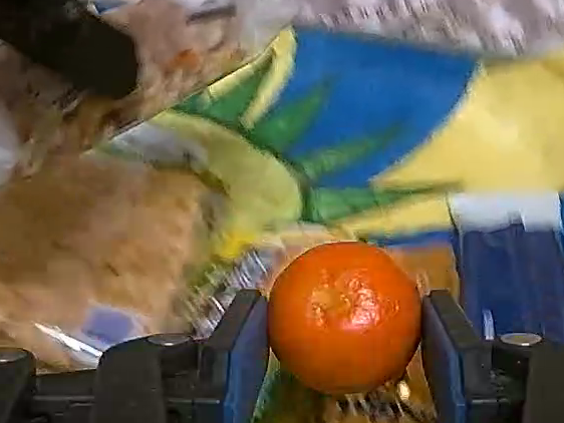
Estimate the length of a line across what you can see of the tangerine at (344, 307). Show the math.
Actual span ≈ 2.9 cm
Edge pixels: (344, 243), (344, 393)
Span in pixels = 393 − 243 = 150 px
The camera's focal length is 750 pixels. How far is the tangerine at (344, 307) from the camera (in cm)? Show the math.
Depth = focal length × actual span / span in pixels = 750 × 2.9 / 150 = 14.5 cm
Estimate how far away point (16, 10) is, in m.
0.13
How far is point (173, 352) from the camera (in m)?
0.10
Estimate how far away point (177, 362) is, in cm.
10.1
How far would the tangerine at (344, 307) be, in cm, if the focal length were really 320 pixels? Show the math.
Depth = focal length × actual span / span in pixels = 320 × 2.9 / 150 = 6.2 cm
